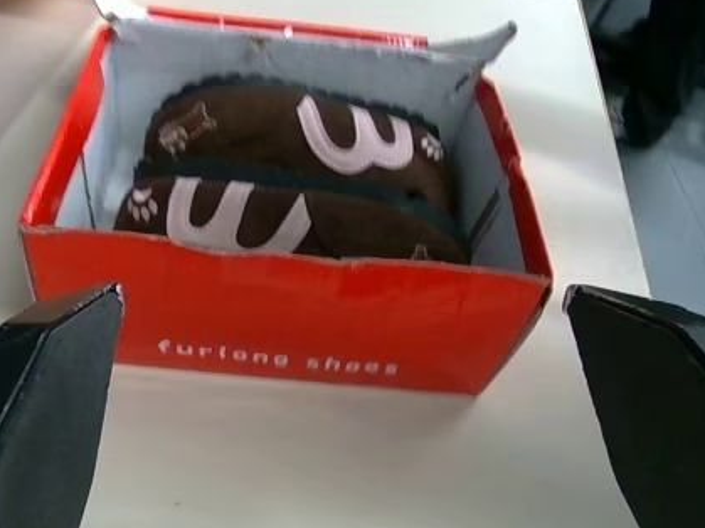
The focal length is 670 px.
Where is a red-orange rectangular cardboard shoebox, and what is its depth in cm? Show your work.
Pixel: (424, 325)
Opposite edges: (32, 189), (536, 212)
Apparent size = √((536 - 32)² + (212 - 189)²) = 505 px
Actual size ≈ 20.5 cm
Depth = focal length · actual size / apparent size = 670 · 20.5 / 505 = 27.2 cm
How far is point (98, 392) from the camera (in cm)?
9.3
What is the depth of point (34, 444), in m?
0.068
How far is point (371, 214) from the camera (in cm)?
28.3
